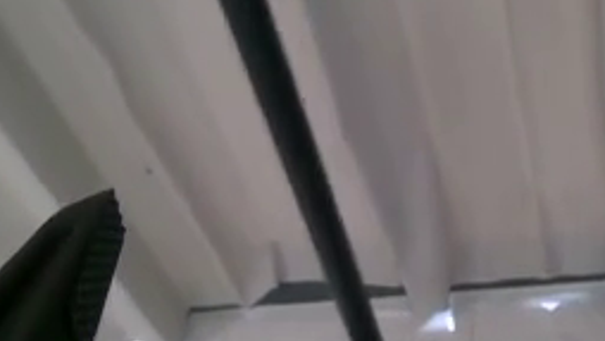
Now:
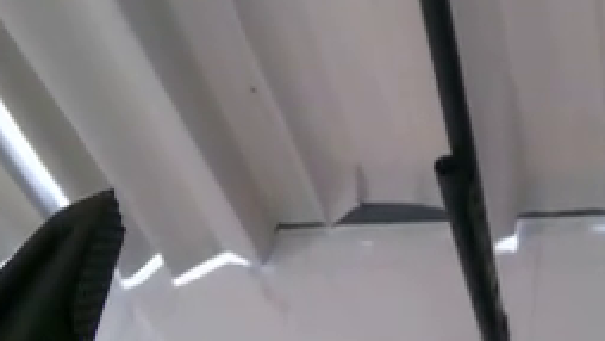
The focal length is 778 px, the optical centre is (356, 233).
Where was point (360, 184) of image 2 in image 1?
[277, 263]
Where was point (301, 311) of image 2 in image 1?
out of view
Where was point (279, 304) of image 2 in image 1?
out of view
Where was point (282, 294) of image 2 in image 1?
out of view
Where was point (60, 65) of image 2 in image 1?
out of view
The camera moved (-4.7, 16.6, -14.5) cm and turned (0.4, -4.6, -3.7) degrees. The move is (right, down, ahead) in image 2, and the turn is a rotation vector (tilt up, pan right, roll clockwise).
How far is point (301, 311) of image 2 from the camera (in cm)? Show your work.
In image 1: out of view, so can't triangulate
Depth by eye: about 160.0 cm
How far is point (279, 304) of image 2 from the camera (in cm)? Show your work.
In image 1: out of view, so can't triangulate
Depth by eye: about 162.7 cm
